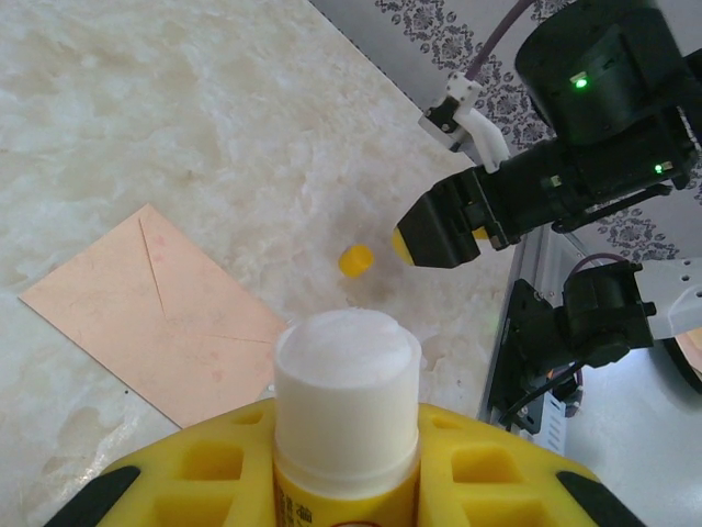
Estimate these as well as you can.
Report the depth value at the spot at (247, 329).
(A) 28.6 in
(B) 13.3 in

B

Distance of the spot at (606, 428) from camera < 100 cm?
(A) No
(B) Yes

B

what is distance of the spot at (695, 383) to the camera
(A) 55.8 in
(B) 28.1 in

B

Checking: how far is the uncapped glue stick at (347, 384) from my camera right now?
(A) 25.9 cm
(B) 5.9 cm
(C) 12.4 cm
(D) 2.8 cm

B

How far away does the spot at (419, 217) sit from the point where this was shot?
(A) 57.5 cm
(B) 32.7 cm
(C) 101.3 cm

B

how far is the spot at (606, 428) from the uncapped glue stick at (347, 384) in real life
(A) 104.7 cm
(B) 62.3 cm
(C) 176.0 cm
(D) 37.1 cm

B

